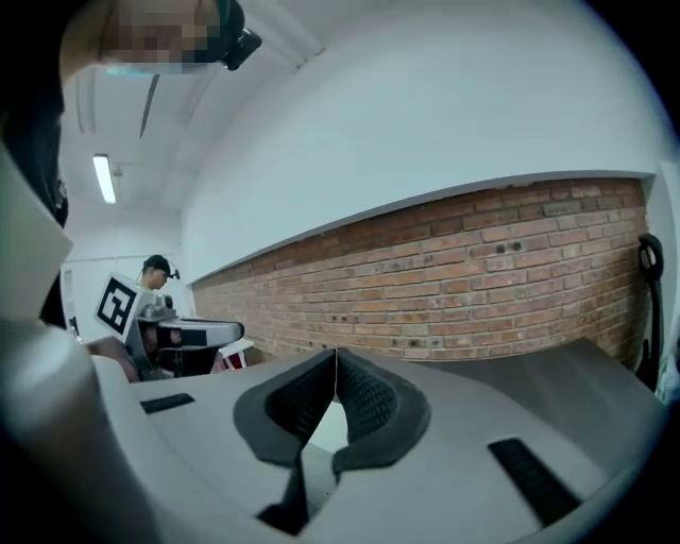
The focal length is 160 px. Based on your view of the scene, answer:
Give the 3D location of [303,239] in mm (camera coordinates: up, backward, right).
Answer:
(176, -940, -210)

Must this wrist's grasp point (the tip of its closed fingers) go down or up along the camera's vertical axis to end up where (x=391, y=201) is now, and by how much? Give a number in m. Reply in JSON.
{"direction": "up", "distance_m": 0.295}

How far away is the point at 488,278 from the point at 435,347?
0.362 metres

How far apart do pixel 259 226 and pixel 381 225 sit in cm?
73.7

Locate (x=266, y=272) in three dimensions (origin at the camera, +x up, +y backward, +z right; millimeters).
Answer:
(-27, -1155, -547)

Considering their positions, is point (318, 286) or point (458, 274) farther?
point (318, 286)

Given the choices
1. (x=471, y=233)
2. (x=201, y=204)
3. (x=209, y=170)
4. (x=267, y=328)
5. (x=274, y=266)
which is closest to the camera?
(x=471, y=233)

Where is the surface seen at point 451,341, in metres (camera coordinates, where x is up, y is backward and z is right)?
(-0.307, -0.563, 0.475)

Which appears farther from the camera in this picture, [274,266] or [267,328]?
[267,328]

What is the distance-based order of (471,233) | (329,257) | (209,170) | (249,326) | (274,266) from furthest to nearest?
(209,170) > (249,326) > (274,266) > (329,257) > (471,233)

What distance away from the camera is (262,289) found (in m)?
1.193

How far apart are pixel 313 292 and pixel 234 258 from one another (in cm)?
76.0

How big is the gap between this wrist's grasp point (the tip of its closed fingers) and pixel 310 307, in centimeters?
86.9

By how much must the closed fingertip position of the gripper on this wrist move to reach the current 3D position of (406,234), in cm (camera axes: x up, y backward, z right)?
(20.1, -53.8, 29.6)

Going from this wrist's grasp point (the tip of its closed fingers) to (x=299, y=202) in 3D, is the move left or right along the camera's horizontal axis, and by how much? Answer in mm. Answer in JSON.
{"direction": "left", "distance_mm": 188}

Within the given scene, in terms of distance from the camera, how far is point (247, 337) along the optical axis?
141.5 centimetres

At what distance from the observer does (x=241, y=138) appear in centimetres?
108.9

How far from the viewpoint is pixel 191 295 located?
8.693ft

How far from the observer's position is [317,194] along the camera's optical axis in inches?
27.31

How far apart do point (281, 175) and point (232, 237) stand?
0.695m

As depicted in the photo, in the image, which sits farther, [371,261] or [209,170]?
[209,170]

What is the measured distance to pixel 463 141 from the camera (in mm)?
375

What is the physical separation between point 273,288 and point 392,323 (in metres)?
0.843

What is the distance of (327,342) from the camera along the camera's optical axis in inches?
35.10

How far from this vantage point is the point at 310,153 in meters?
0.698

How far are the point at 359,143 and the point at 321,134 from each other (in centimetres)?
24.5

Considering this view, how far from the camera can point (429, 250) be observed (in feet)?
1.969
